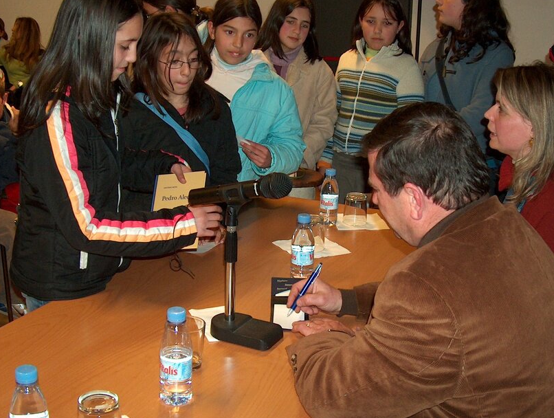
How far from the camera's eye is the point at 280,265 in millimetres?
2301

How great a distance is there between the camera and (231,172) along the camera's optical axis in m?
2.62

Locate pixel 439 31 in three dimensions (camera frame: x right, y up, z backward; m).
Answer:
(0.97, 1.06, -3.89)

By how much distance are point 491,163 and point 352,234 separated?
1.26 meters

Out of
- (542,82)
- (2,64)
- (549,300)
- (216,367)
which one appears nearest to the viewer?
(549,300)

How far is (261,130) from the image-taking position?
300 cm

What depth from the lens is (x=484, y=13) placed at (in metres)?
3.45

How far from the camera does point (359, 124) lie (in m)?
3.74

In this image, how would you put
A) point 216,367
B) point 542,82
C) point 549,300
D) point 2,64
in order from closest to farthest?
1. point 549,300
2. point 216,367
3. point 542,82
4. point 2,64

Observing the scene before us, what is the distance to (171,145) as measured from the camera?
8.14 ft

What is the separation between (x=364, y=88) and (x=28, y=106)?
93.0 inches

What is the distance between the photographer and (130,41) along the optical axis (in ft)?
5.94

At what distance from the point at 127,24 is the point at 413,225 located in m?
0.95

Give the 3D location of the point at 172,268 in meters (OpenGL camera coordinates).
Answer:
(-0.35, -0.20, -2.22)

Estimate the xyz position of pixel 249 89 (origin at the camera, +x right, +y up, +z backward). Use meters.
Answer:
(-0.13, 0.54, -2.98)

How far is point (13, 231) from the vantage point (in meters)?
3.63

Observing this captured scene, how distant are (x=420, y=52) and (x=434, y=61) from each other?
3.17 metres

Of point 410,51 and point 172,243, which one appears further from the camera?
point 410,51

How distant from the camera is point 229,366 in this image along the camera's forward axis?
1.62m

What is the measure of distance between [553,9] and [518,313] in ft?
19.6

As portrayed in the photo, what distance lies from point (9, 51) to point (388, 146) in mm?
7119

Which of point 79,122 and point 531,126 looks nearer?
point 79,122

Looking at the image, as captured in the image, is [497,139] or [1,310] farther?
[1,310]
